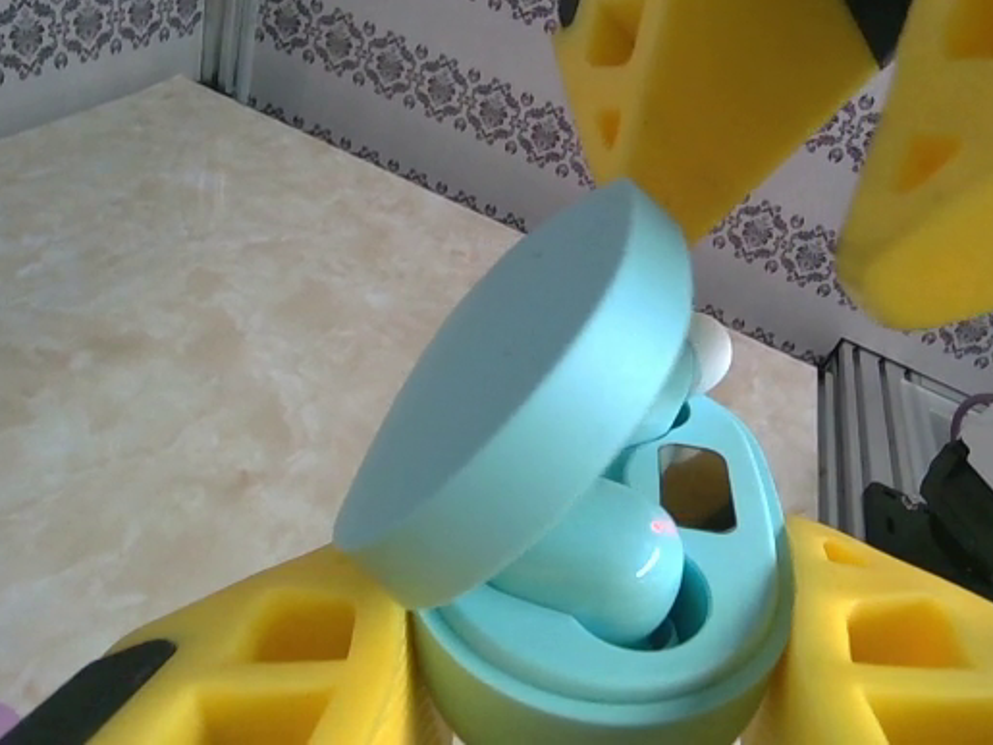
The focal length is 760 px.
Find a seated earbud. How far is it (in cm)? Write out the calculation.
Location: (608, 566)
Edges: (571, 615), (630, 489)
Apparent size = √((630 - 571)² + (615 - 489)²) = 139 px
Physical size ≈ 1.3 cm
Depth = focal length · physical size / apparent size = 760 · 1.3 / 139 = 7.1 cm
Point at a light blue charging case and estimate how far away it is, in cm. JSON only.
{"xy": [552, 383], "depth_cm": 5.9}
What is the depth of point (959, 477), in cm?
46.9
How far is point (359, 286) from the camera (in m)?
0.60
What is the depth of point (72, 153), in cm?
60.7
